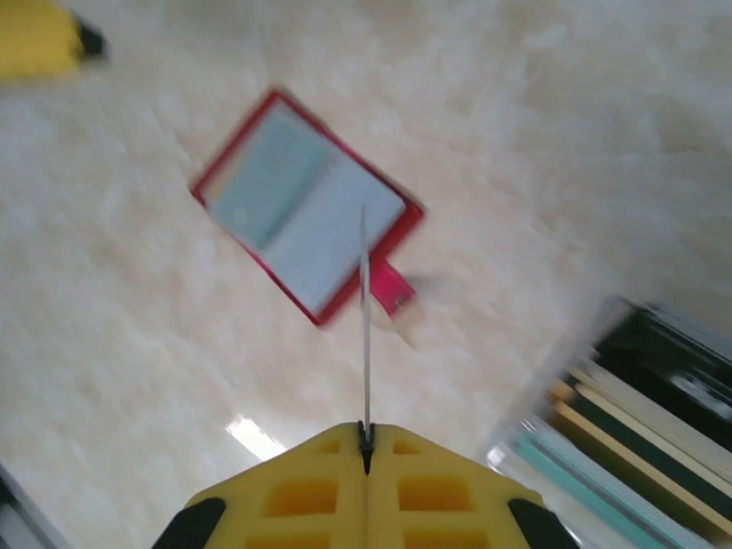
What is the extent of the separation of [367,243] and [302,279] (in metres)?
0.05

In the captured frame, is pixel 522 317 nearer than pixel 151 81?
Yes

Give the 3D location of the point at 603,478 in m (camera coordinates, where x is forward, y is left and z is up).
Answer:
(0.193, -0.103, -0.086)

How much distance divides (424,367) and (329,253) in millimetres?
96

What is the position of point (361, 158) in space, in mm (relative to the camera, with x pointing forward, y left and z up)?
(315, 3, 85)

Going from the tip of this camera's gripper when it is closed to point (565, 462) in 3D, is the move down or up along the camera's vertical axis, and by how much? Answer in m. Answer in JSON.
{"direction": "down", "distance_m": 0.048}

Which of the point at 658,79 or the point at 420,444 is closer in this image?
the point at 420,444

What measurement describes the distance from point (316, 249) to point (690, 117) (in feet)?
0.78

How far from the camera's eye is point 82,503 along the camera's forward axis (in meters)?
0.34

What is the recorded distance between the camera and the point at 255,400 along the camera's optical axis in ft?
1.01

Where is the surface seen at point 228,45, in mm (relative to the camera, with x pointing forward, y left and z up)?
(370, 114, 194)

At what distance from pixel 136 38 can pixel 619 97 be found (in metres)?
0.40

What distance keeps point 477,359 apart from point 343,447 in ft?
0.67

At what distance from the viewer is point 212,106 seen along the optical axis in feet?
1.20

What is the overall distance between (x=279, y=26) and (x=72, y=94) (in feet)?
0.71

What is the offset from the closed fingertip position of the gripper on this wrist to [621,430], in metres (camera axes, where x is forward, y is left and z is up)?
(0.100, -0.110, -0.030)

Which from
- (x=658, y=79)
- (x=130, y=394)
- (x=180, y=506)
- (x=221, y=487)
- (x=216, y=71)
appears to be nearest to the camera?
(x=221, y=487)

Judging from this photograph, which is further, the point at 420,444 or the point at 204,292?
the point at 204,292

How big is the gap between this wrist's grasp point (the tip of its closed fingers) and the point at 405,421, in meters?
0.19

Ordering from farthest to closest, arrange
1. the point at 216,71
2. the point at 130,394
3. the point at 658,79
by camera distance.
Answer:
1. the point at 216,71
2. the point at 130,394
3. the point at 658,79

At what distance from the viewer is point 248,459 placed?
0.30 metres

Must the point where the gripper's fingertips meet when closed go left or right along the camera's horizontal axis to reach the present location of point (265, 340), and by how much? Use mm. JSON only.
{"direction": "left", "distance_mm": 71}

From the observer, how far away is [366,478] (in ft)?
0.23

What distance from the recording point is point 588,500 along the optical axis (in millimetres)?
224

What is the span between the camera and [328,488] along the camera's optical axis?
70mm

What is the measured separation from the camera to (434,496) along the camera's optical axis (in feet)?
0.24

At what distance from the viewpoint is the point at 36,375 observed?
1.225 feet
